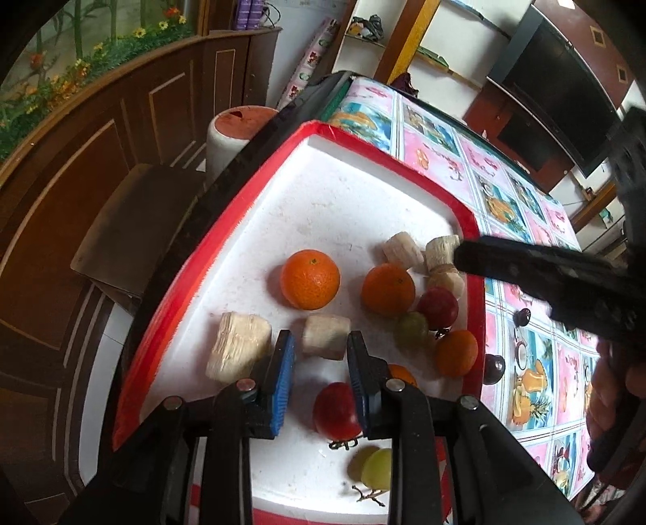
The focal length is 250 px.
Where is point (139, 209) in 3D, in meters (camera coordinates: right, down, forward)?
(-0.429, -0.150, 0.459)

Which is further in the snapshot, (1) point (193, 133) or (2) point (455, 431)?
(1) point (193, 133)

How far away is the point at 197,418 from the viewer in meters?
0.064

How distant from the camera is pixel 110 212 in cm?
43.3

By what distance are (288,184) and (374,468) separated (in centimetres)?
21.0

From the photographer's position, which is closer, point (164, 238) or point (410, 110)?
point (410, 110)

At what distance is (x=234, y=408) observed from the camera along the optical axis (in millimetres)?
66

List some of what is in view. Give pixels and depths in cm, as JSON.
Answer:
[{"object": "white stool", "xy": [238, 133], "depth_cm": 57.5}]

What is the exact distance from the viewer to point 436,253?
183 mm

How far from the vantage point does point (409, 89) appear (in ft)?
3.593

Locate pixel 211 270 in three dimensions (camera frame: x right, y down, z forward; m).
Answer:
(-0.065, -0.002, 0.139)

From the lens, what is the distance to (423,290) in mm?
190

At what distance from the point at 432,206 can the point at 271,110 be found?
683 mm

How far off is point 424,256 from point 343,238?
77mm

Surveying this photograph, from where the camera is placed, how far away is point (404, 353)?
0.523 feet

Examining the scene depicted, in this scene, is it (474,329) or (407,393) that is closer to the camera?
(407,393)

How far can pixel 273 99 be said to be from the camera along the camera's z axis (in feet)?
4.492

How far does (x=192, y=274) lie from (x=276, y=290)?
0.175ft
